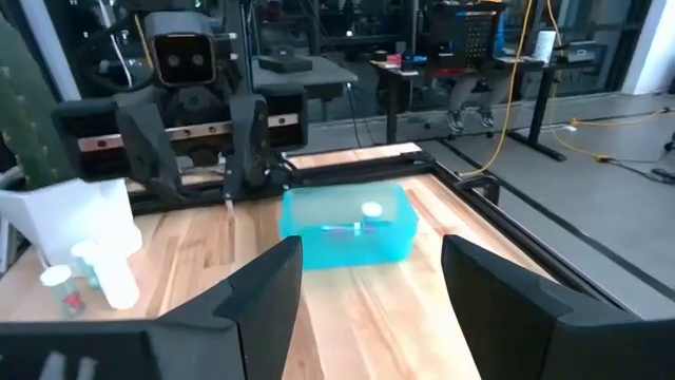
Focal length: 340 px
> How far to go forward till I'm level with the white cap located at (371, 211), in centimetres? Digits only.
34.0
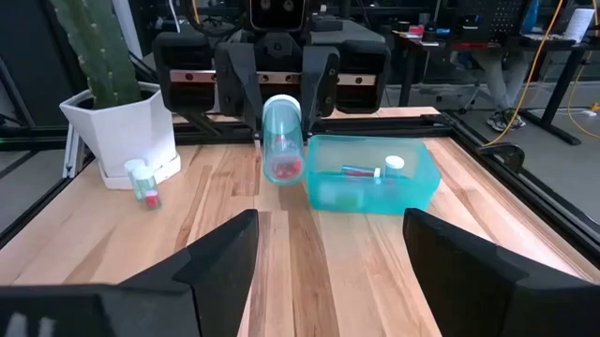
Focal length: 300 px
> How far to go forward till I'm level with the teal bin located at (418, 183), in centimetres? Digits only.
27.1
